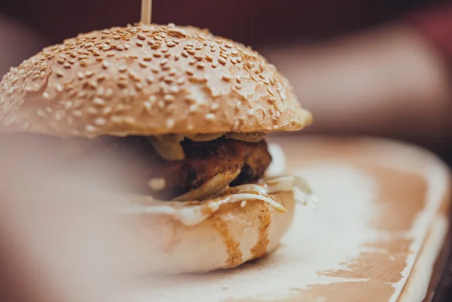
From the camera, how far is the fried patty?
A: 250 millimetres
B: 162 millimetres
A
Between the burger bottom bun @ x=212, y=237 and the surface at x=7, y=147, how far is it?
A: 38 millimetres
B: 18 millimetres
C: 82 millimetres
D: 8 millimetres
C
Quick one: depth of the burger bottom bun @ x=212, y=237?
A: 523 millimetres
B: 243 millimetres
B
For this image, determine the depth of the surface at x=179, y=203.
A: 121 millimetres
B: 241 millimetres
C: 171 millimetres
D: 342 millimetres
B
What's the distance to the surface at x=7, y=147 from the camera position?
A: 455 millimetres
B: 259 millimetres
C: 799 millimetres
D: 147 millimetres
B
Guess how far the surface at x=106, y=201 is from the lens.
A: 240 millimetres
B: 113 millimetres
A
